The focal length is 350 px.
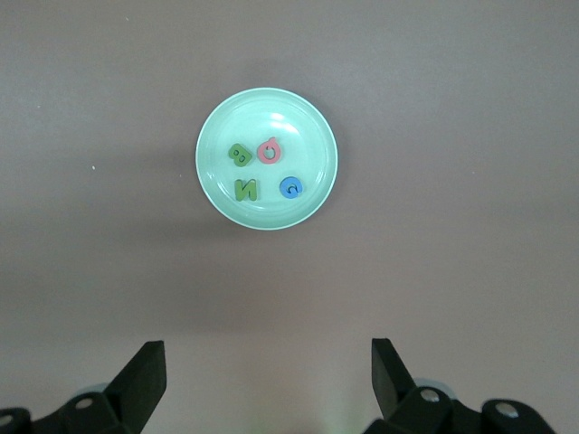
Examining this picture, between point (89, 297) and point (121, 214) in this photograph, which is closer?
point (121, 214)

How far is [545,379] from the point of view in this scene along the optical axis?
2.006ft

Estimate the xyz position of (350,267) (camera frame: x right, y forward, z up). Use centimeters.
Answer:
(9.4, 55.8, -7.8)

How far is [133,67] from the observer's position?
1.571ft

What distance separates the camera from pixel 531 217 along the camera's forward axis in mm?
529

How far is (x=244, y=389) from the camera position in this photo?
62.9cm

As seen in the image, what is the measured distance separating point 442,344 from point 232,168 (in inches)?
18.01

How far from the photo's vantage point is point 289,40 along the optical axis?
467mm

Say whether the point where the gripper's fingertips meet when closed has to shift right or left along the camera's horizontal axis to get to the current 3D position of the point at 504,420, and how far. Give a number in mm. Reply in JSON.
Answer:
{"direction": "right", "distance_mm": 67}

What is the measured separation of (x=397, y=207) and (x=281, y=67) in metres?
0.262

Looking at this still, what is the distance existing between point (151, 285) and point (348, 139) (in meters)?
0.390

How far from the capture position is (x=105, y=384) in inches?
24.70

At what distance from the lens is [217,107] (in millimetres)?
470

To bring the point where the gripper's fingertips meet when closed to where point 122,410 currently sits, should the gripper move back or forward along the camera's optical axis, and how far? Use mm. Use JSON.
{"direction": "back", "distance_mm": 51}

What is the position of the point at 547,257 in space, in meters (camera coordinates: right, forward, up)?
(0.403, 0.546, -0.061)

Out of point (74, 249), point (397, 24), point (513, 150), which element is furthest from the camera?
point (74, 249)

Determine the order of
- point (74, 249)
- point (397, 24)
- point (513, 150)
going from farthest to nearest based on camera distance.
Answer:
point (74, 249)
point (513, 150)
point (397, 24)

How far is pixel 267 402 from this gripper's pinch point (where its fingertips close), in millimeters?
550

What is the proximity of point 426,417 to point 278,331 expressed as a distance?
1.711 feet

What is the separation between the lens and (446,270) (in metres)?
0.556

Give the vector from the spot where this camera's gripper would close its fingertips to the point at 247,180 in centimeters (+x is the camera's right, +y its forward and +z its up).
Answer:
(-5.5, 35.5, 11.6)

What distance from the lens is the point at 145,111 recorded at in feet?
1.626

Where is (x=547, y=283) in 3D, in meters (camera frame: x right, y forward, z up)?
(0.413, 0.559, -0.105)

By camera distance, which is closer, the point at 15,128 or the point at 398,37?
the point at 398,37

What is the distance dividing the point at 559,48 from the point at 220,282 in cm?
58.7

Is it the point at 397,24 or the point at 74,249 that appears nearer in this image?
the point at 397,24

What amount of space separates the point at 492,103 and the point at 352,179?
0.219 meters
